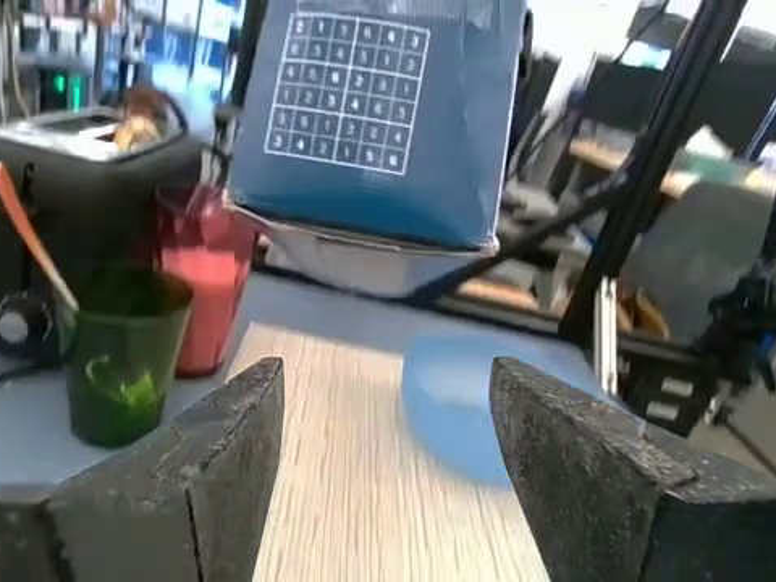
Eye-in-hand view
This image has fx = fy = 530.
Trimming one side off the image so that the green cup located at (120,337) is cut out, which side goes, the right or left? left
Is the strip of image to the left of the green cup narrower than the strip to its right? yes
